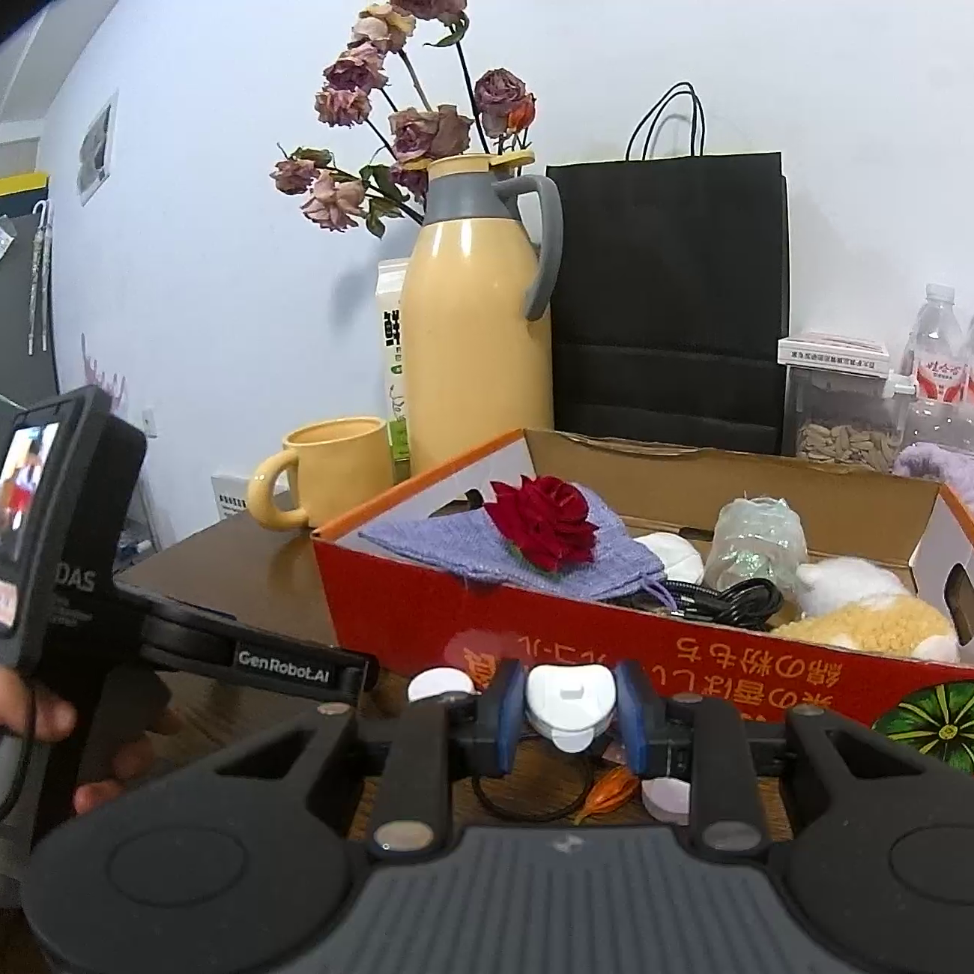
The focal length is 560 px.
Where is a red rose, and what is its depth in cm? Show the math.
Location: (542, 518)
Edges: (528, 478), (556, 571)
Apparent size = sqrt((556 - 528)^2 + (571 - 478)^2) = 97 px
True size: about 4.8 cm
Depth = focal length * true size / apparent size = 560 * 4.8 / 97 = 27.7 cm
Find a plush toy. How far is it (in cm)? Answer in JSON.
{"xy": [854, 603], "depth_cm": 22.4}
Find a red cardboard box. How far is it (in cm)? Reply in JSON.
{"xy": [417, 616], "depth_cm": 24.1}
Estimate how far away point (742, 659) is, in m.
0.18
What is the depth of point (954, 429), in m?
0.47
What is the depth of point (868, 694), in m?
0.17
